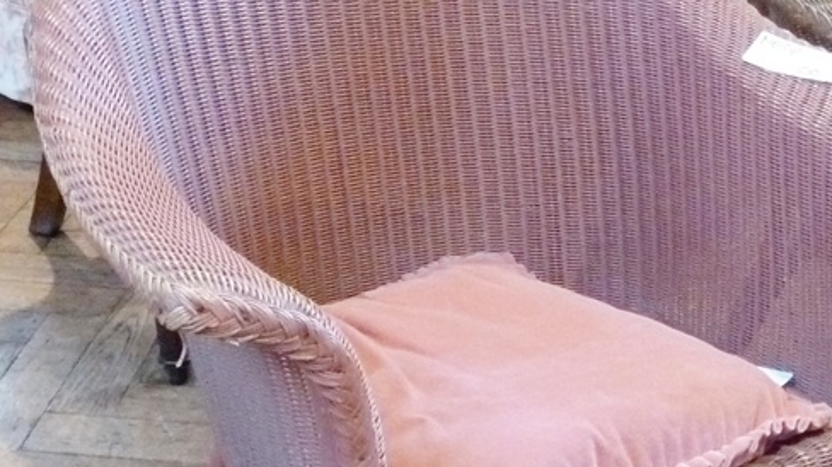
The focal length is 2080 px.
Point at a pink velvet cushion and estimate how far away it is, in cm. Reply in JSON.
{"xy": [541, 418], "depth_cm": 155.8}
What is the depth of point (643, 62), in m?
1.784
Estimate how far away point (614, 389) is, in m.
1.595
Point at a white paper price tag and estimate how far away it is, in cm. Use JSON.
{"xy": [798, 58], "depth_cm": 170.6}
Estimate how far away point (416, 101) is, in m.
1.767
